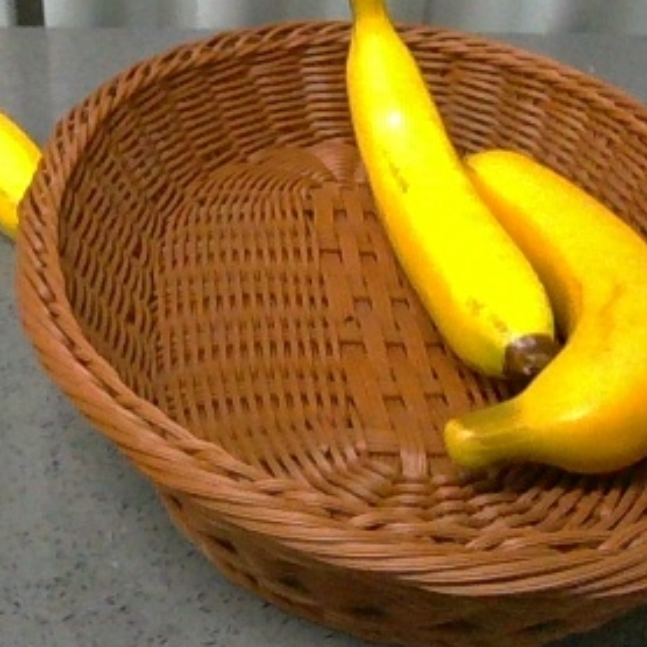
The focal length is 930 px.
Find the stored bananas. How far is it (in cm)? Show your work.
Pixel: (424, 182)
Edge pixels: (375, 201), (460, 158)
Apparent span = √((460 - 375)² + (201 - 158)²) = 95 px
Real span ≈ 3.7 cm
Distance = focal length · real span / apparent span = 930 · 3.7 / 95 = 36.2 cm
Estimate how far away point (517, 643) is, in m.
0.229
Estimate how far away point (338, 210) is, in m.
0.412
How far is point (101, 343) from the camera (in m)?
0.298
